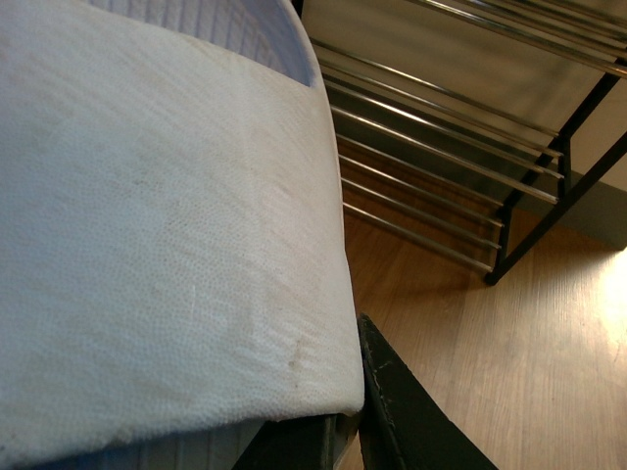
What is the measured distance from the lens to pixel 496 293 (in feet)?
2.101

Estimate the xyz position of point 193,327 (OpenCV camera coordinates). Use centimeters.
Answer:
(-1.8, 1.3, 5.8)

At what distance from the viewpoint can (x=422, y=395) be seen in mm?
70

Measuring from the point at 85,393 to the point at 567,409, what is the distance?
653 mm

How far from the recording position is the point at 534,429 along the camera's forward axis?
0.511 m

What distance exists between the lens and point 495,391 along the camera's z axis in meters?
0.536

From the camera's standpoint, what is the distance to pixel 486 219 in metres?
0.704

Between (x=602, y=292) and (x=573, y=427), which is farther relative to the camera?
(x=602, y=292)

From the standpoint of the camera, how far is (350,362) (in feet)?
0.236

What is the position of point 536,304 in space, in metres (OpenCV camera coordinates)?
(0.369, 0.107, 0.641)

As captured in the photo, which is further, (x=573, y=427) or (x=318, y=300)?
(x=573, y=427)

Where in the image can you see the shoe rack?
(461, 148)

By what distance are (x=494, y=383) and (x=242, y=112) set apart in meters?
0.585

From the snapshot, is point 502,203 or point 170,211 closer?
point 170,211

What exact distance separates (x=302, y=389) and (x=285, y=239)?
2.5 cm

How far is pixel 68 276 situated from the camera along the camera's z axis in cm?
5.7

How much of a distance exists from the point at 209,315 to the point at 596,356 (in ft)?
2.381

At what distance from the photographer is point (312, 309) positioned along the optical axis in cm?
6.9
